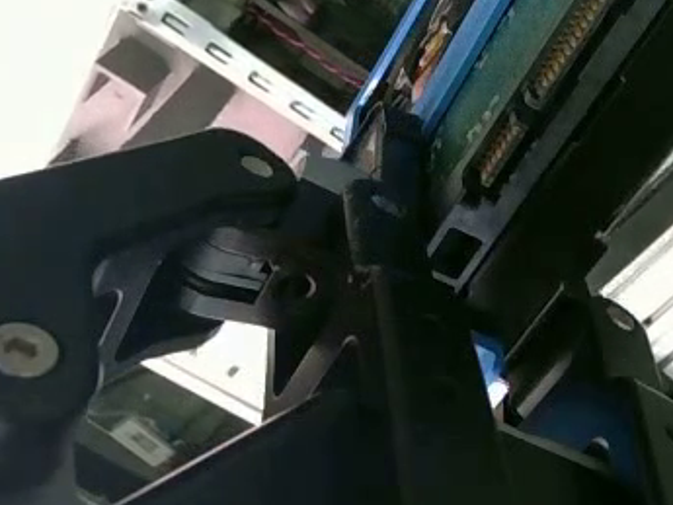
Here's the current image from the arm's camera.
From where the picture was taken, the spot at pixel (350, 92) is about 35.8 cm away.
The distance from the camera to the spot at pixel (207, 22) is 34.2 cm.
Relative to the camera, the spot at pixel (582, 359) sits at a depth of 11.8 cm.
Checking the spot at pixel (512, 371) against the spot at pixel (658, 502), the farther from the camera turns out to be the spot at pixel (512, 371).
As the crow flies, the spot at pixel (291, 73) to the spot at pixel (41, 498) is 30.1 cm.
